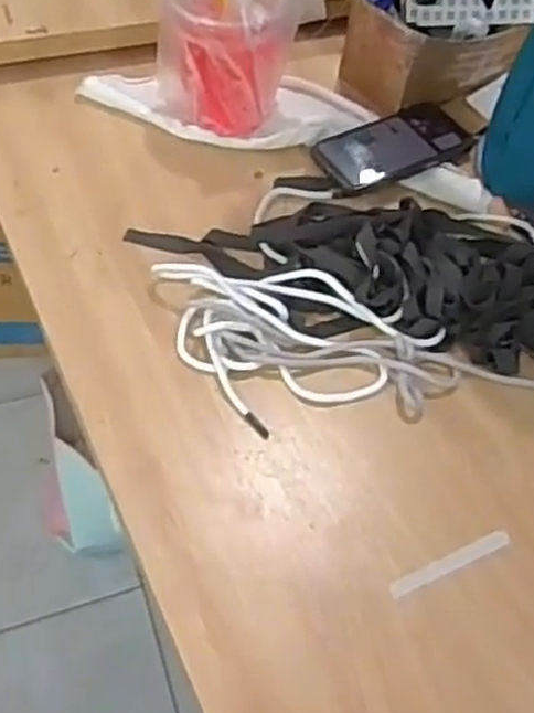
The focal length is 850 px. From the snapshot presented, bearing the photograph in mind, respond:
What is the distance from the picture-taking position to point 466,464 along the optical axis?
649mm

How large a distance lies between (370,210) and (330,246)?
0.083 metres

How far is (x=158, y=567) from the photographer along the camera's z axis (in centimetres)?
58.1

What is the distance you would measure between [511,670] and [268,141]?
519 millimetres

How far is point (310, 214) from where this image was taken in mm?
761

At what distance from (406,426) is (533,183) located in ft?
0.677

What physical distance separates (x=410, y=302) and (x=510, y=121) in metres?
0.169

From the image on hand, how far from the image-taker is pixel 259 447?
0.645 m

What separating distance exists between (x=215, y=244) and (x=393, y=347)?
0.614 feet

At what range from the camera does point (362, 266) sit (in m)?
0.695

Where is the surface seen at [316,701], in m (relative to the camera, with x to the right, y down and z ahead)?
(0.031, 0.212, 0.541)

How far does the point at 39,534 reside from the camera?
4.580ft

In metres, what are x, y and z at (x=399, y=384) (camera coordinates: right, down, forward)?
(0.106, 0.021, 0.678)

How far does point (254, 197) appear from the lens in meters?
0.792

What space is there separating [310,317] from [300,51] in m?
0.396

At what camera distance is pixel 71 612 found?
4.324ft

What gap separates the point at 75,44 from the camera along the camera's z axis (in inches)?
34.55

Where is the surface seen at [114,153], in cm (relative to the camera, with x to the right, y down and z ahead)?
(-14.8, -19.9, 82.6)
